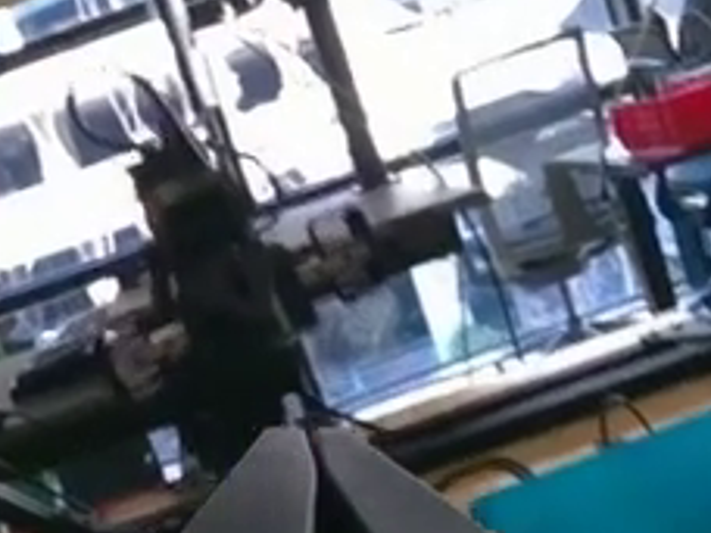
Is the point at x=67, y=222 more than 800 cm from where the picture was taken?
no
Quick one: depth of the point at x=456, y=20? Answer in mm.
approximately 3861 mm
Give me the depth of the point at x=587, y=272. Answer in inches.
approximately 138.3 in
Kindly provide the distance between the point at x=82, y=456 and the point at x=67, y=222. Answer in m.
approximately 2.692 m
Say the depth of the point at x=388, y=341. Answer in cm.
approximately 350.7 cm
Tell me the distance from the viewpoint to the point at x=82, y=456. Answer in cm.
approximately 112.3 cm
